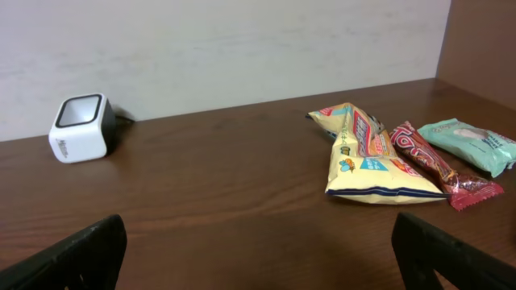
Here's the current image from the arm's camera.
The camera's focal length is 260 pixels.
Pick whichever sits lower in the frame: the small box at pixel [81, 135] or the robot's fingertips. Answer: the robot's fingertips
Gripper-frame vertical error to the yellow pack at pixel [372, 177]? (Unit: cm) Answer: down 7.7 cm
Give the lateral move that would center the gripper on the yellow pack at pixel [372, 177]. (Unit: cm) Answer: right 12.3 cm
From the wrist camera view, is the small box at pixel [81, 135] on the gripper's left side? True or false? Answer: true
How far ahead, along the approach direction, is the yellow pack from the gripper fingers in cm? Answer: roughly 16.7 cm
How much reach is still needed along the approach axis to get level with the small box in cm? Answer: roughly 32.3 cm
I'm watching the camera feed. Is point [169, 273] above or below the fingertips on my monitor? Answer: below
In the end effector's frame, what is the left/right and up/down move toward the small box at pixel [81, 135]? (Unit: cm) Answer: left 29.0 cm; down 9.5 cm
